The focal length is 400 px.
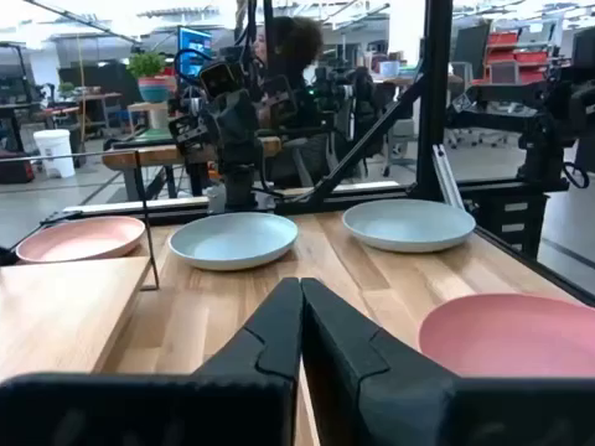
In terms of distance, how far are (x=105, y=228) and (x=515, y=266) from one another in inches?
24.43

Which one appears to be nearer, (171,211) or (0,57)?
(171,211)

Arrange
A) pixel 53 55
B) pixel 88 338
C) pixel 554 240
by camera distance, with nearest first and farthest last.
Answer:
pixel 88 338
pixel 554 240
pixel 53 55

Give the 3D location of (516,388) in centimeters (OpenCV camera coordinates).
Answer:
(1.9, 1.5, 3.6)

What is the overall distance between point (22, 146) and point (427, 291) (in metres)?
5.294

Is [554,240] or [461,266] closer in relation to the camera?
[461,266]

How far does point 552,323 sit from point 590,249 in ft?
8.465

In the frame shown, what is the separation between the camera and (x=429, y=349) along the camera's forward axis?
1.170ft

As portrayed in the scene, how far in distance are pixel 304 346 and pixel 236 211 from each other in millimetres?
656

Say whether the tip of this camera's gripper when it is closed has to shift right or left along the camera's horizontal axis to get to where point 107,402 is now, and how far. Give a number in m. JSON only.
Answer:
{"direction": "left", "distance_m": 0.018}

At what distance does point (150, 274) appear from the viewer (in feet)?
1.779

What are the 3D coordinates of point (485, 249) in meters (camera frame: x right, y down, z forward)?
(0.259, 0.037, 0.575)

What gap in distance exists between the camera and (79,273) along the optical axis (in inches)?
18.54

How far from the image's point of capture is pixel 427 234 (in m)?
0.623

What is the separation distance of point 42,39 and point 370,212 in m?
5.039

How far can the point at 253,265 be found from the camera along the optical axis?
1.762 ft

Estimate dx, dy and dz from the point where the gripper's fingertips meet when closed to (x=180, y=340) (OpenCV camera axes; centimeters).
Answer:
(-12.1, 10.0, 29.0)

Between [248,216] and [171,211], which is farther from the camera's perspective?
[171,211]

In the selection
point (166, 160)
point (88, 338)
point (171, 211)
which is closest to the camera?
point (88, 338)

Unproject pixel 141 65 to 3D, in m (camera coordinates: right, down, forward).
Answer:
(-0.904, -0.918, 2.264)

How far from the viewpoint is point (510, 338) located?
15.38 inches

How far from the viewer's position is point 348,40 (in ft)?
14.588

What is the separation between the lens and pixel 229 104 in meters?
0.557

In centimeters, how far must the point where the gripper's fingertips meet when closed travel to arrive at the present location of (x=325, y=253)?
48.0

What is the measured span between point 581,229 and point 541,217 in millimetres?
2419

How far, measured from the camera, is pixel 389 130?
31.08 inches

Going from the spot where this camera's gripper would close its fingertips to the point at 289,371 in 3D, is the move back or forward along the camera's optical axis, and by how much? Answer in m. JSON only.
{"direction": "back", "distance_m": 0.051}
